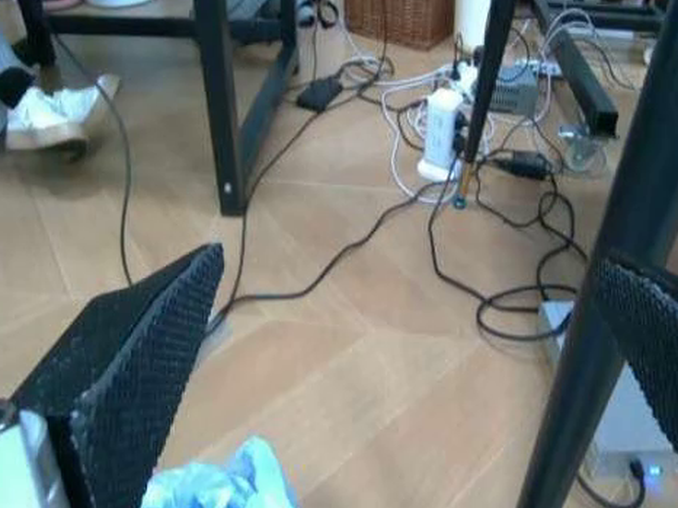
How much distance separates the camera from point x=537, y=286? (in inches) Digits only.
35.9
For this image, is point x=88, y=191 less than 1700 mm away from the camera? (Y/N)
Y
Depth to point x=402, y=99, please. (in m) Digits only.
1.523
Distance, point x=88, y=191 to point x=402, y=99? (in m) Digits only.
0.922
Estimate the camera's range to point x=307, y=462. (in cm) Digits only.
69.4
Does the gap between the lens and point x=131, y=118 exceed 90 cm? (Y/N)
Y
